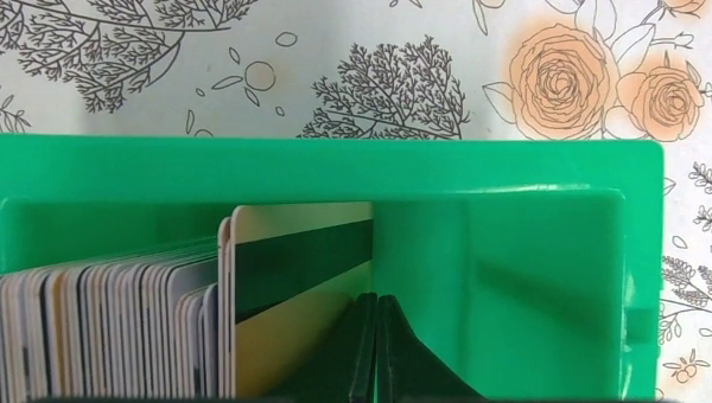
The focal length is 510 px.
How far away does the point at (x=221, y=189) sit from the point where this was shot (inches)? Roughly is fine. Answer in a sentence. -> From where the picture was taken, the point at (x=221, y=189) is about 3 in away.
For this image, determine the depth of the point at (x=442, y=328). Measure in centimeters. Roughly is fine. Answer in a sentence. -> From where the picture was taken, the point at (x=442, y=328) is about 17 cm away.
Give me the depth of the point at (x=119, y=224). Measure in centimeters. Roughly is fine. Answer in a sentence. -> The camera sees the point at (x=119, y=224) at a depth of 10 cm.
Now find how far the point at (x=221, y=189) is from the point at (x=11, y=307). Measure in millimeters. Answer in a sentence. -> A straight line from the point at (x=11, y=307) to the point at (x=221, y=189) would be 34 mm long.
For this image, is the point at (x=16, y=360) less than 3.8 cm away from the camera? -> no
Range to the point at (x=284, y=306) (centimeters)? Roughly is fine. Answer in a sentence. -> The distance between the lens and the point at (x=284, y=306) is 10 cm.
